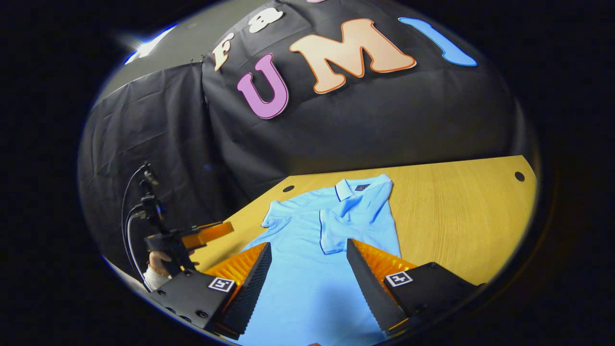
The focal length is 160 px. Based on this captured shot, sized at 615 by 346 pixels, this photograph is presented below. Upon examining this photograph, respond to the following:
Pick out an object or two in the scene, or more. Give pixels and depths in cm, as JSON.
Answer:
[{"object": "collar", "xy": [350, 187], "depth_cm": 47.9}, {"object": "light blue polo shirt", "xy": [313, 250], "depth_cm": 27.4}]

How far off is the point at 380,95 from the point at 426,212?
1.258 feet

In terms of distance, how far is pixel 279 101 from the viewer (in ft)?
1.77

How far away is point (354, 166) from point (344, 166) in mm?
42

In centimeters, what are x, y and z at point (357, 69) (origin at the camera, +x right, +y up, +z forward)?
(15.2, 37.7, 34.7)

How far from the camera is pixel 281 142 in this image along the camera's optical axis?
66.3 centimetres

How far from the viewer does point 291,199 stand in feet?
1.76

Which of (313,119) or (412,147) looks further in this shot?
(313,119)

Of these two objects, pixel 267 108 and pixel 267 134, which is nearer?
pixel 267 108

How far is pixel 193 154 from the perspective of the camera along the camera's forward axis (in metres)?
0.74

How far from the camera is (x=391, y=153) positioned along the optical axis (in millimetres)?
460

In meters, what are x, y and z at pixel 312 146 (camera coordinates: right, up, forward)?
(0.016, 0.139, 0.603)

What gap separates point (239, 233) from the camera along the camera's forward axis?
16.52 inches

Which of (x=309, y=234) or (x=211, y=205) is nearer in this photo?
(x=309, y=234)

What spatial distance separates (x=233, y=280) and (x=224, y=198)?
92.4 cm

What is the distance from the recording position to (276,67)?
45.3cm

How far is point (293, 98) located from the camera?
1.672 feet

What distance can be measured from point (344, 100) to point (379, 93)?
121 millimetres
